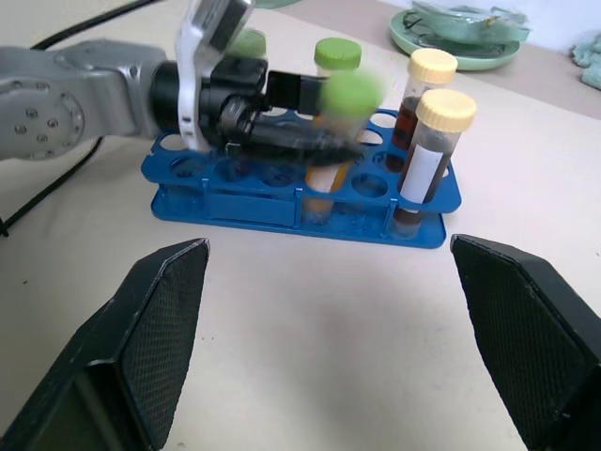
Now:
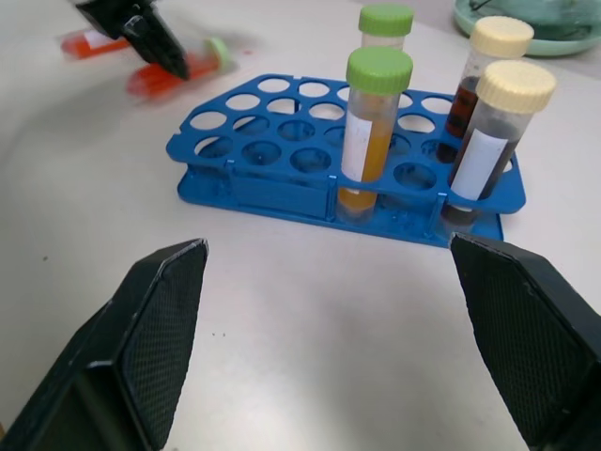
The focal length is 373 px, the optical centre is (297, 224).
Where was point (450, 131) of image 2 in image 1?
[396, 143]
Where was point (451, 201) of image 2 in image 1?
[401, 205]
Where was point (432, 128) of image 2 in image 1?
[380, 140]
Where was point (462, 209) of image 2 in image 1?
[410, 211]
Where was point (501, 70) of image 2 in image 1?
[435, 98]
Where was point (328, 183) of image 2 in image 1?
[295, 195]
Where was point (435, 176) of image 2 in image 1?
[386, 183]
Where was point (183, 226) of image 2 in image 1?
[161, 243]
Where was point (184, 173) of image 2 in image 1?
[156, 192]
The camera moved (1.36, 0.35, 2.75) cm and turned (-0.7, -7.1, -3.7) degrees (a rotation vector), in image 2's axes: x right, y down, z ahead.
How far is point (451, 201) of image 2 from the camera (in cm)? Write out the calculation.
Match in image 1: (401, 205)
Lens distortion: small
Corrected for the turn = (401, 205) rotated by (0.7, 7.1, 3.7) degrees = (454, 208)
Shift in y = 208 − 201 = 7 px, too small to triangulate
Depth ≈ 22.4 cm
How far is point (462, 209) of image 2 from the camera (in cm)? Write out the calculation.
Match in image 1: (410, 211)
Lens distortion: small
Corrected for the turn = (410, 211) rotated by (0.7, 7.1, 3.7) degrees = (464, 215)
Shift in y = 215 − 209 = 6 px, too small to triangulate
Depth ≈ 23.2 cm
